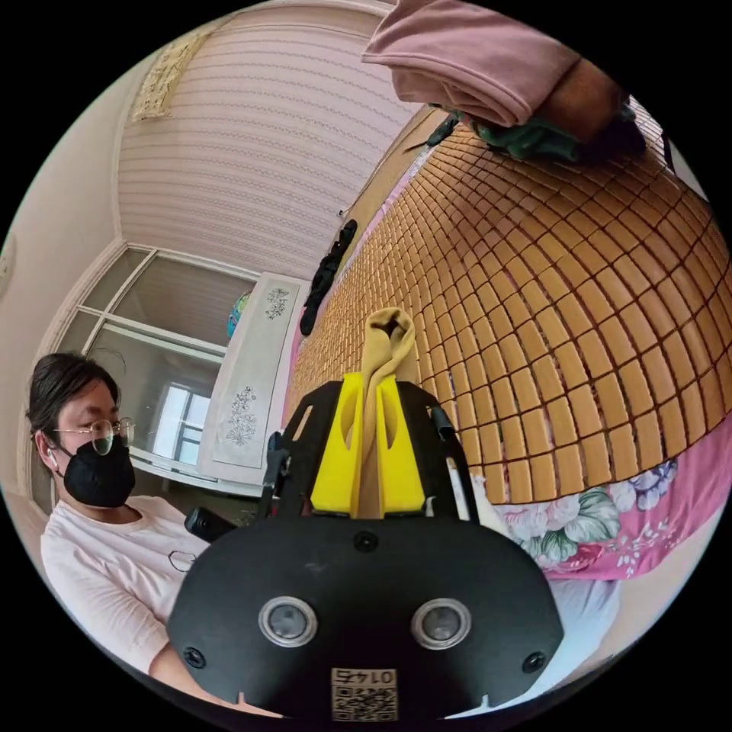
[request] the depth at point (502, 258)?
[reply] ~194 millimeters
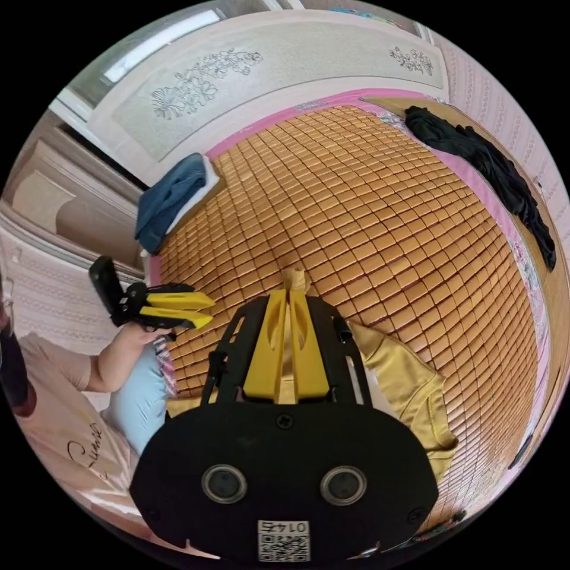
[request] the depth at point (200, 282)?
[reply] ~300 millimeters
